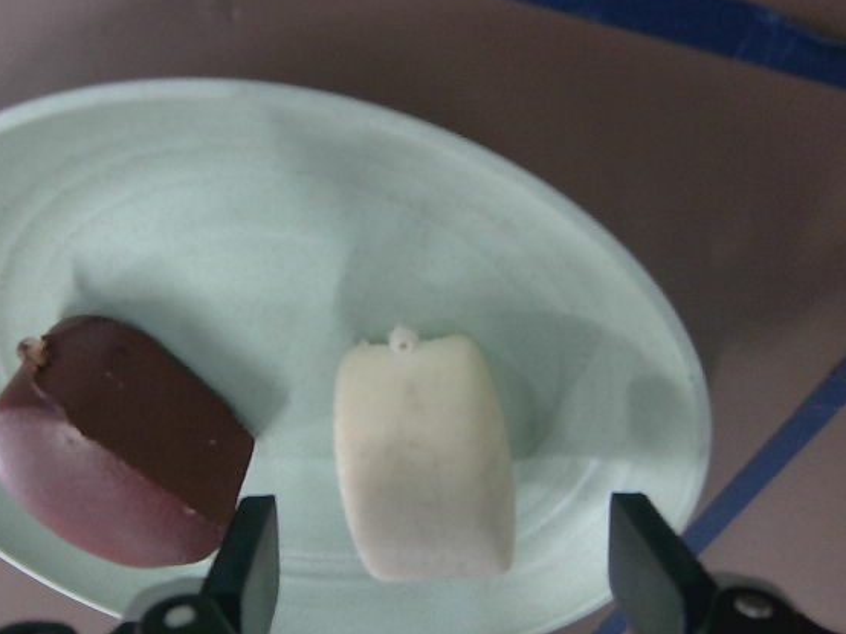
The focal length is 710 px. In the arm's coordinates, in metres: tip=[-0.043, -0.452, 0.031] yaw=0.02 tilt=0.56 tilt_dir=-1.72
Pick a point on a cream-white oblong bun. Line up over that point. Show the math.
Cream-white oblong bun: at (420, 433)
Spot straight below the gripper: (440, 525)
Offset right in the picture ~ -0.005 m
Offset up in the picture ~ 0.026 m
Picture right, in the arm's axes = (cos(yaw), sin(yaw)) = (cos(0.02), sin(0.02)) = (1.000, 0.020)
Picture up, in the arm's axes = (-sin(yaw), cos(yaw)) = (-0.020, 1.000)
Move = offset right * picture right + offset up * picture up = -0.005 * (1.000, 0.020) + 0.026 * (-0.020, 1.000) = (-0.006, 0.026) m
Target = tip + move = (-0.043, -0.452) + (-0.006, 0.026) = (-0.049, -0.426) m
Length of the move = sqrt((-0.006)**2 + 0.026**2) = 0.027 m
Lined up already (within 0.02 m)? 0.027 >= 0.02, so no
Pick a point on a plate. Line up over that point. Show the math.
Plate: at (264, 223)
Spot straight below the gripper: (440, 525)
Offset right in the picture ~ -0.042 m
Offset up in the picture ~ 0.058 m
Picture right, in the arm's axes = (cos(yaw), sin(yaw)) = (cos(0.02), sin(0.02)) = (1.000, 0.020)
Picture up, in the arm's axes = (-sin(yaw), cos(yaw)) = (-0.020, 1.000)
Move = offset right * picture right + offset up * picture up = -0.042 * (1.000, 0.020) + 0.058 * (-0.020, 1.000) = (-0.043, 0.057) m
Target = tip + move = (-0.043, -0.452) + (-0.043, 0.057) = (-0.086, -0.395) m
Length of the move = sqrt((-0.043)**2 + 0.057**2) = 0.071 m
Lined up already (within 0.02 m)? 0.071 >= 0.02, so no
